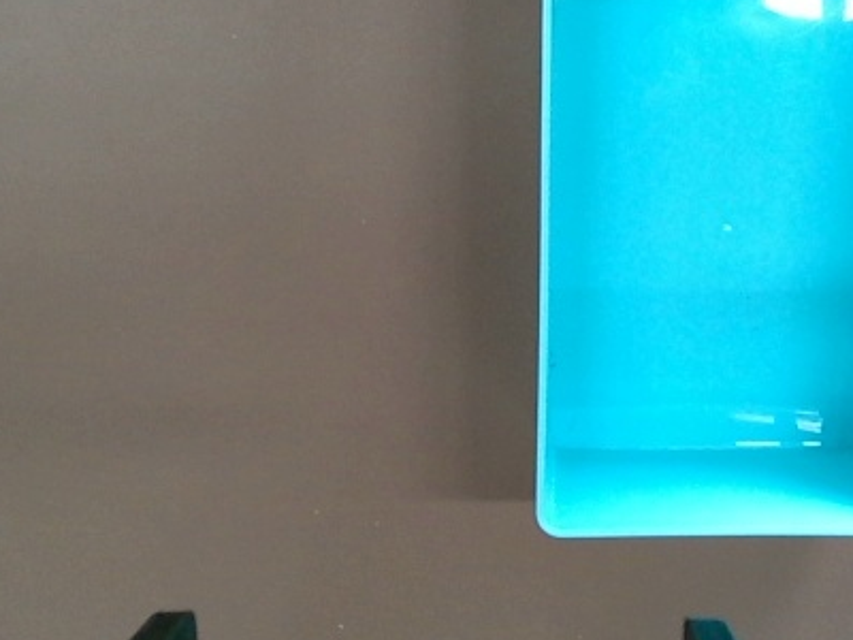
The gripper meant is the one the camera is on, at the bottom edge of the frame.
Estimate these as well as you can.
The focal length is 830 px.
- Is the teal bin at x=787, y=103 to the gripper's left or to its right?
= right
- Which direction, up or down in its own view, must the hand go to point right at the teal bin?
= up
